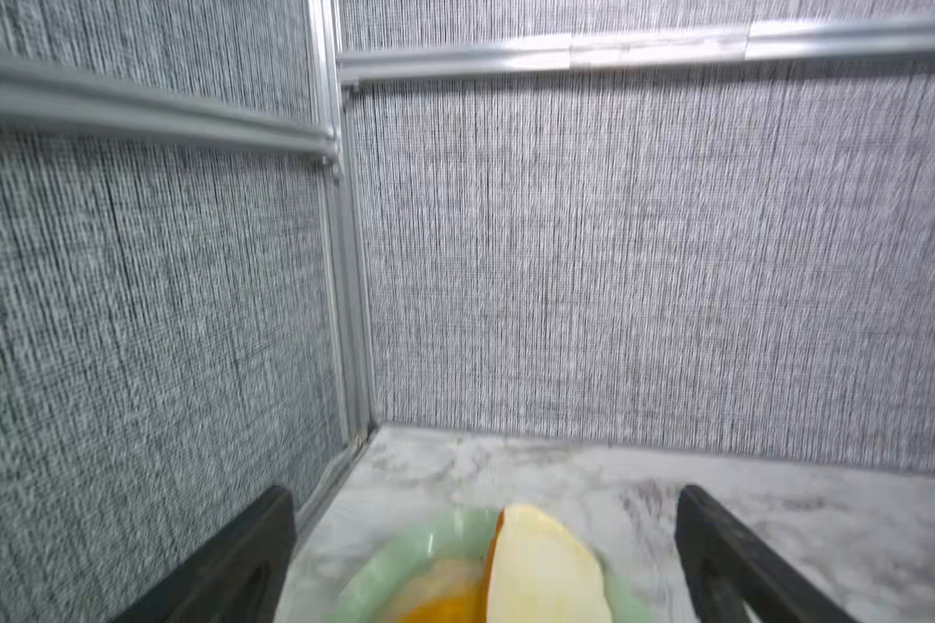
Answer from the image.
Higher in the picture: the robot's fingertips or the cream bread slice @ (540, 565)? the robot's fingertips
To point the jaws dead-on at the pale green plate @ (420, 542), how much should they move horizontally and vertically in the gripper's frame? left: 45 mm, then down: 242 mm
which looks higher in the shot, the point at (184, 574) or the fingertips the fingertips
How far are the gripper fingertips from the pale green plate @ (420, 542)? approx. 282 mm
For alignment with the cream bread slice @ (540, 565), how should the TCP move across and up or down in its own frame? right: 45 mm, then down: 192 mm
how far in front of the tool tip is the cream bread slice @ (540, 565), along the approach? approx. 92 mm
